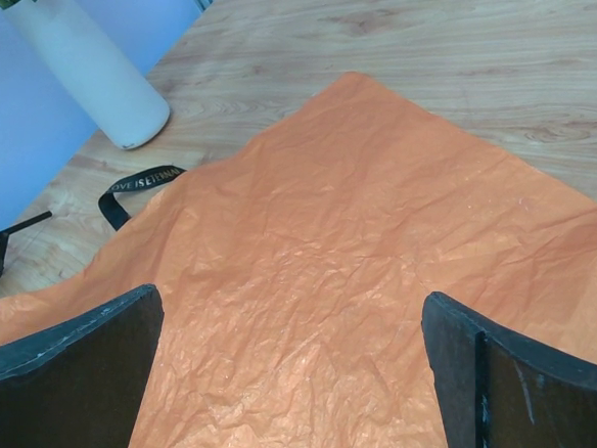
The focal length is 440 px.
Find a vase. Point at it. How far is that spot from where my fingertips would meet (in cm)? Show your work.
Where the fingertips would meet: at (289, 296), depth ≈ 14.9 cm
Vase: at (99, 77), depth ≈ 56.7 cm
Forward = object depth - fingertip depth = 56.7 - 14.9 = 41.8 cm
Right of the fingertips ≈ -26.4 cm
Down from the fingertips ≈ -23.4 cm
Distance = sqrt(forward^2 + right^2 + down^2) = sqrt(41.8^2 + (-26.4)^2 + (-23.4)^2) = 54.7 cm
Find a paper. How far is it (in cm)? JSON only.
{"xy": [367, 210], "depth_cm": 38.9}
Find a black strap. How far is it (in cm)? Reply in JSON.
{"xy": [156, 176], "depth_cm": 55.9}
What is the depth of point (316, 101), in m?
0.523
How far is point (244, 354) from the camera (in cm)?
35.0
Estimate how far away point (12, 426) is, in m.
0.076
